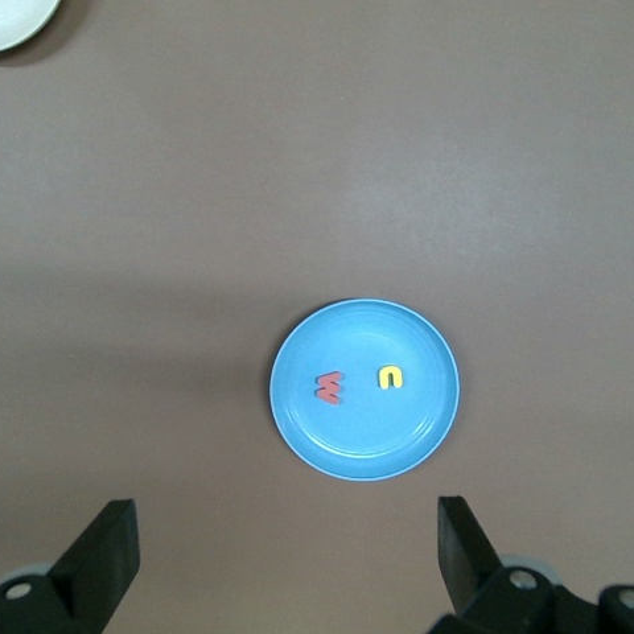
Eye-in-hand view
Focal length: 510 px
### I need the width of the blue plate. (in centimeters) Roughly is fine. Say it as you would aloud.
Twenty centimetres.

